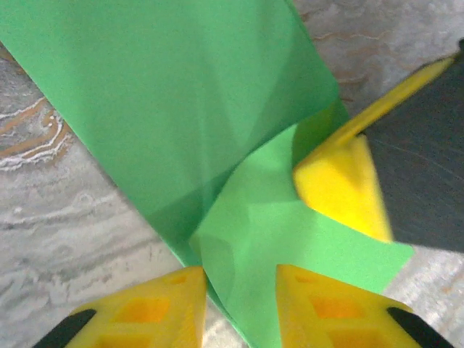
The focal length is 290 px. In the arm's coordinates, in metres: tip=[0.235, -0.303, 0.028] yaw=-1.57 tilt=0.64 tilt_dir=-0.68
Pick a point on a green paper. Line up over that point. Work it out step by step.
Green paper: pixel (257, 228)
Going straight down, the gripper lands at: (224, 270)
Error right in the picture: about 0.013 m
Error up in the picture: about 0.015 m
Picture right, in the arm's axes = (cos(yaw), sin(yaw)) = (cos(-1.57), sin(-1.57)) = (0.001, -1.000)
Picture up, in the arm's axes = (-sin(yaw), cos(yaw)) = (1.000, 0.001)
Move = error right * picture right + error up * picture up = 0.013 * (0.001, -1.000) + 0.015 * (1.000, 0.001) = (0.015, -0.013) m
Goal = tip + move = (0.235, -0.303) + (0.015, -0.013) = (0.250, -0.316) m
Distance to move = sqrt(0.015^2 + (-0.013)^2) = 0.01985 m
Already lined up (within 0.02 m)? 0.01985 < 0.02, so yes
